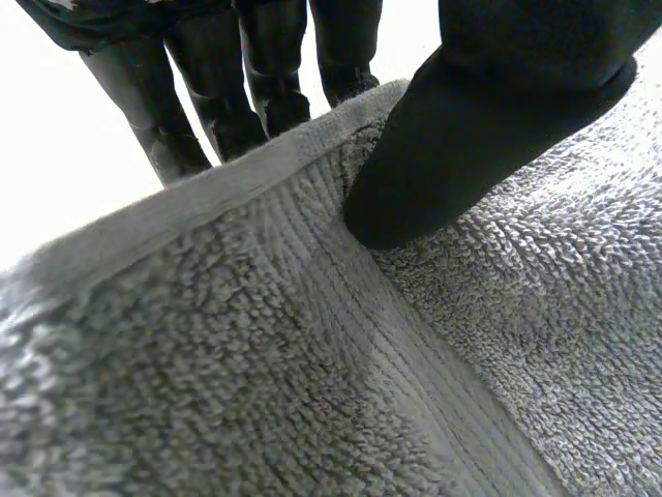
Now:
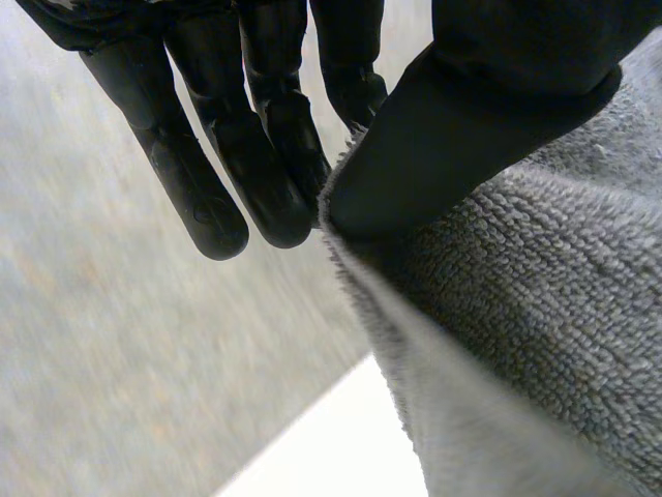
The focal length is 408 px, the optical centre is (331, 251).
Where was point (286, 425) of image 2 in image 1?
out of view
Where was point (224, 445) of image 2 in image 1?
out of view
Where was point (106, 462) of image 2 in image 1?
out of view
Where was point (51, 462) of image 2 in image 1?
out of view
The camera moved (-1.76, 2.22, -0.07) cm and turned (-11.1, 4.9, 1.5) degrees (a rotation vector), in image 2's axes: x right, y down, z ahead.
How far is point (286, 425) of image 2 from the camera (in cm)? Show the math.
Match in image 1: out of view, so can't triangulate
Depth ≈ 70.8 cm
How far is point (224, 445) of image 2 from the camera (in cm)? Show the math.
Match in image 1: out of view, so can't triangulate
Depth ≈ 66.5 cm
